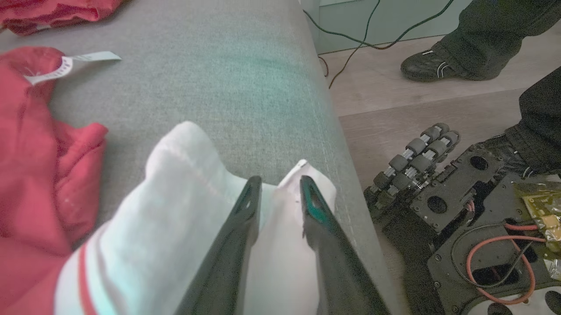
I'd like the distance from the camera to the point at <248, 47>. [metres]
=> 0.173 metres.
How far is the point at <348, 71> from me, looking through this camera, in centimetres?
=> 82.5 centimetres.
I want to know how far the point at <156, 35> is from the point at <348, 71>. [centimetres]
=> 78.7 centimetres.
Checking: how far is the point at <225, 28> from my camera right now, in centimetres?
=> 18.5 centimetres.
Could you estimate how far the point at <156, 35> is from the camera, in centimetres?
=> 18.0 centimetres.
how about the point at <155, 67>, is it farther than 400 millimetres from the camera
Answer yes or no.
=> No.
